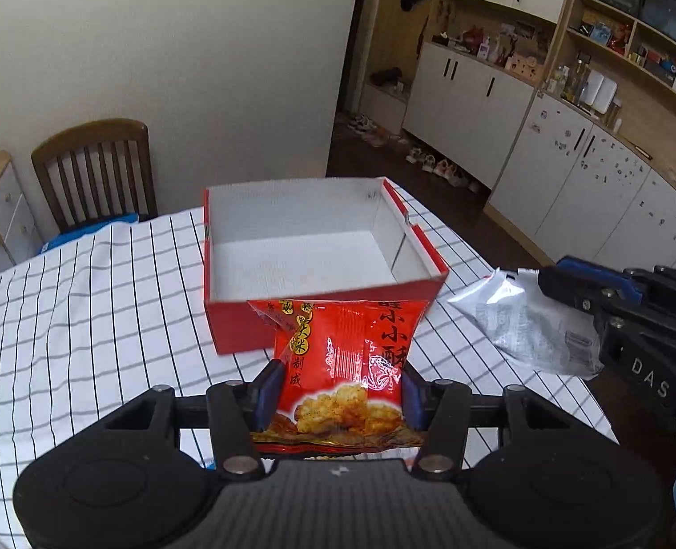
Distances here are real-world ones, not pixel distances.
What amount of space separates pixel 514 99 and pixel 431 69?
73.1cm

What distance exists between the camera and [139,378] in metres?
0.33

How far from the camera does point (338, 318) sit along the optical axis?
5.64 inches

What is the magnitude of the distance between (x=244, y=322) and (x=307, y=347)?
0.21 meters

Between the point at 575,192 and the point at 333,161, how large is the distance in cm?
164.6

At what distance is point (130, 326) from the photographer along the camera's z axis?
37.4cm

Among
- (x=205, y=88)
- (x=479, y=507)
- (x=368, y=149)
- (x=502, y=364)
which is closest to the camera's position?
(x=479, y=507)

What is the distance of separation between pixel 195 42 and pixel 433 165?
1962 mm

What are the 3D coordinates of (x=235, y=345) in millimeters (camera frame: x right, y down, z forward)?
(-118, 80, 363)

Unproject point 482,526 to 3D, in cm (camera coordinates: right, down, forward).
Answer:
(2.4, 4.1, 3.9)

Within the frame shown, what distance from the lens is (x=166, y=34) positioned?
0.72 meters

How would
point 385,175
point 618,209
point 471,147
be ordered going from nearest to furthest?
point 618,209 < point 471,147 < point 385,175

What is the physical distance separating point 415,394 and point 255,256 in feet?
1.37

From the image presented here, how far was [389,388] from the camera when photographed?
0.409 feet

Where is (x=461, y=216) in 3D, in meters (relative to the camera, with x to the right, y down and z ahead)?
(0.810, -0.388, 2.066)

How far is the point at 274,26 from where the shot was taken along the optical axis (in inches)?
34.61

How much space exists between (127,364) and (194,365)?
0.295ft

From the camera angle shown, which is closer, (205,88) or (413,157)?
(205,88)

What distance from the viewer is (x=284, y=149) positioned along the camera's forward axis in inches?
50.68

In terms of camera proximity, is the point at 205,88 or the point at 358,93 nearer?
the point at 205,88

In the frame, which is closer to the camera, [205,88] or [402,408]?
[402,408]

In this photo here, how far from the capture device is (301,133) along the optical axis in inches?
50.14

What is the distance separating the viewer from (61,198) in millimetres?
838
